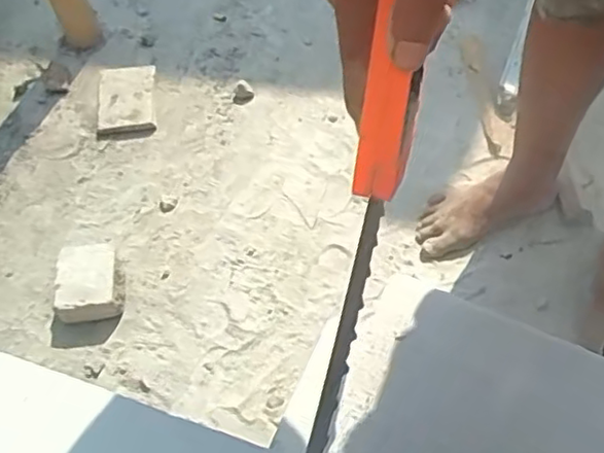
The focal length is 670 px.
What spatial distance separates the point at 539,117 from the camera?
880mm

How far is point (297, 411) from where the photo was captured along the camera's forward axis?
2.002 feet

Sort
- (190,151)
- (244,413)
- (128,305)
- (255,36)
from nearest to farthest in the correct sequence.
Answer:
(244,413) → (128,305) → (190,151) → (255,36)

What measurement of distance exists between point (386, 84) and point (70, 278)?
0.79 m

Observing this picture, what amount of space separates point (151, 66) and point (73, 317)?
50.5 centimetres

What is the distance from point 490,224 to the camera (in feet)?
3.26

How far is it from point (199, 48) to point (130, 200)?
1.149 ft

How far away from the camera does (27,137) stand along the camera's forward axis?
1.22 meters

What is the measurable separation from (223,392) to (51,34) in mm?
820

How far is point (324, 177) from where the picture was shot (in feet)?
3.65

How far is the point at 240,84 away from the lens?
1.23 metres

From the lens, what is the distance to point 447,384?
1.658 ft

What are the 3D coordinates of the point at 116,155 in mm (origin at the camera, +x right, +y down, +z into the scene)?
(-323, -124, 1180)

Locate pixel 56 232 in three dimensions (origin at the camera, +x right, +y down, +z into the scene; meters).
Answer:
(-0.405, 0.009, 1.121)

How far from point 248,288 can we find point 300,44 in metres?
0.51

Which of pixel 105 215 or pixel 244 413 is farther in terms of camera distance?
pixel 105 215

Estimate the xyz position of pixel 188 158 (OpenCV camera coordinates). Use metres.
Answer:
(-0.196, -0.119, 1.166)

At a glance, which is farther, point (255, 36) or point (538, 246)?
point (255, 36)

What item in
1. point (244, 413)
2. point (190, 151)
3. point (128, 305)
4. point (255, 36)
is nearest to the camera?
point (244, 413)

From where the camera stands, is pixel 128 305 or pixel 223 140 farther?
pixel 223 140

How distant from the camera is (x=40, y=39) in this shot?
133.2 cm

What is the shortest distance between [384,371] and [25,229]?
31.90 inches

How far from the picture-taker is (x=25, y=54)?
1320 millimetres
